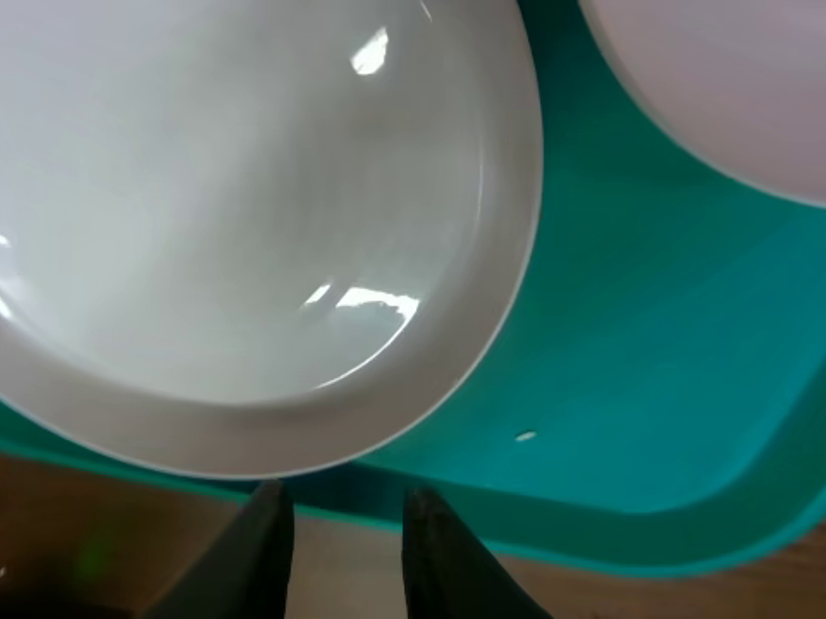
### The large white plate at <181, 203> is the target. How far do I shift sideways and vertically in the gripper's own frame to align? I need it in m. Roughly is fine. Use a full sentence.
In gripper coordinates, pointing the fingers straight at the large white plate at <181, 203> calls for a shift of 0.05 m to the left and 0.03 m up.

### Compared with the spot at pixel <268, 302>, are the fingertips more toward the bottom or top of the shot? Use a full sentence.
The fingertips are closer to the bottom edge than the spot at pixel <268, 302>.

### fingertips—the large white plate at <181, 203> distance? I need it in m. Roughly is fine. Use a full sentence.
The distance from the fingertips to the large white plate at <181, 203> is 0.10 m.

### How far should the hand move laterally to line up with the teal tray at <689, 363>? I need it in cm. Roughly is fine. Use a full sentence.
Lining my fingers up with the teal tray at <689, 363> takes a sideways move of 10 cm to the right.

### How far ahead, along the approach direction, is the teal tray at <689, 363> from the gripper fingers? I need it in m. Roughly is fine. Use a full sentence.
Only counting the approach direction, the teal tray at <689, 363> is forward of the fingertip plane by 0.07 m.

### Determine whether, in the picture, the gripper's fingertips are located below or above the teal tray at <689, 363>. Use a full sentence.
In the picture, the gripper's fingertips are below the teal tray at <689, 363>.

